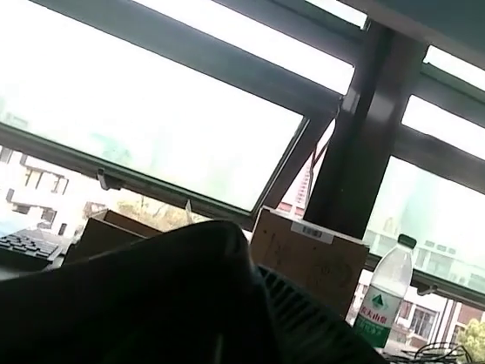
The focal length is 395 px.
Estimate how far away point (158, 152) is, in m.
1.039
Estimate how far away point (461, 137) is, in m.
0.903
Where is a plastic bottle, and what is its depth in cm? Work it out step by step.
Pixel: (383, 292)
Edge pixels: (370, 282), (403, 296)
Size in the image = √((403 - 370)² + (296 - 282)²) = 36 px
Real size ≈ 6.0 cm
Depth = focal length · real size / size in the image = 395 · 6.0 / 36 = 65.8 cm
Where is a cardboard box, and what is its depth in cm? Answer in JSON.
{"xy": [309, 263], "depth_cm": 66.1}
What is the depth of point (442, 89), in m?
0.822
